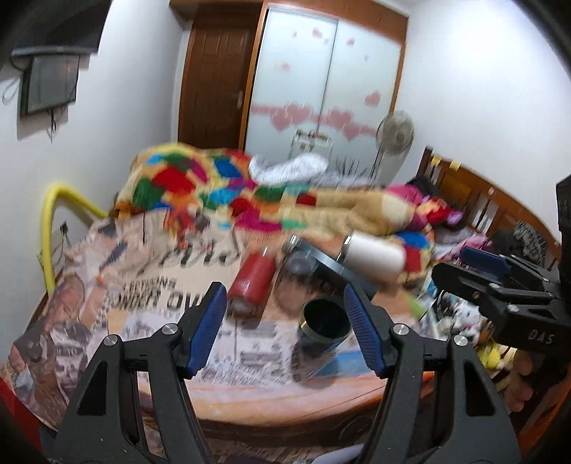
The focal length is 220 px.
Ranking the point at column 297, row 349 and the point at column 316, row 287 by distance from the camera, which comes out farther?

The point at column 316, row 287.

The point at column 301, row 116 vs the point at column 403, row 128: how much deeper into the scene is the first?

Approx. 40.2 centimeters.

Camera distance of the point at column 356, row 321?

Approx. 9.2 centimeters.

